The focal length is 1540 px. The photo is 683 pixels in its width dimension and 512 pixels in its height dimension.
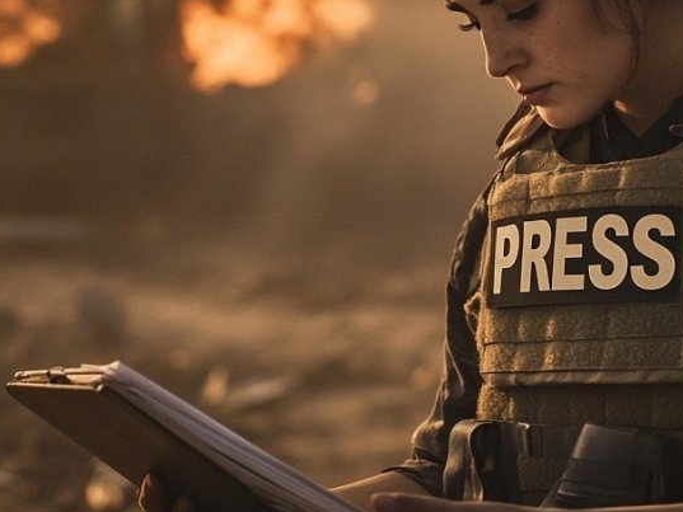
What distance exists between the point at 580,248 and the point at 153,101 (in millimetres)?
8135

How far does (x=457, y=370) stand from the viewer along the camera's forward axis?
2187 millimetres

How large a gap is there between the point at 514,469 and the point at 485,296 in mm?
244

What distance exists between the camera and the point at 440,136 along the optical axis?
11.7 metres

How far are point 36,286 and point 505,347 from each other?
8.05m

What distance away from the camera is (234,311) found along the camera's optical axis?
352 inches

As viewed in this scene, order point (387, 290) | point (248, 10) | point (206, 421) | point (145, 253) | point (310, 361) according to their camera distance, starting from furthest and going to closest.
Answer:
1. point (248, 10)
2. point (145, 253)
3. point (387, 290)
4. point (310, 361)
5. point (206, 421)

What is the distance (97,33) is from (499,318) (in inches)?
317

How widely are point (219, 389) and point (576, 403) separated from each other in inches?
209

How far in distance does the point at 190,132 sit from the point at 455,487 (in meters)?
8.46

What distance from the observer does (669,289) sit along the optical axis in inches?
69.6

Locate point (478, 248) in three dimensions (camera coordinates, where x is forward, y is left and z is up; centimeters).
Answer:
(220, -19, 1)

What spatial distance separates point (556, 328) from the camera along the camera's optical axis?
1896 mm

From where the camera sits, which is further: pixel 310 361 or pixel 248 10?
pixel 248 10

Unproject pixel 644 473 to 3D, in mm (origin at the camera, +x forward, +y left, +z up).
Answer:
(1732, -334, -240)

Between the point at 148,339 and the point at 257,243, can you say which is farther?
the point at 257,243

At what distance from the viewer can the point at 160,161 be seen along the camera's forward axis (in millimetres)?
10099

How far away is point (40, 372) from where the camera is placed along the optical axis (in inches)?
73.9

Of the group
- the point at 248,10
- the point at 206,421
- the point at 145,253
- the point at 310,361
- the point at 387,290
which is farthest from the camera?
the point at 248,10

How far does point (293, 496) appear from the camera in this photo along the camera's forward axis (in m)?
1.64

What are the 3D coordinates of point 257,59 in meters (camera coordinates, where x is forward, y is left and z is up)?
(12.55, 0.69, 1.61)

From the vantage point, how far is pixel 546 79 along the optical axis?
1.92m
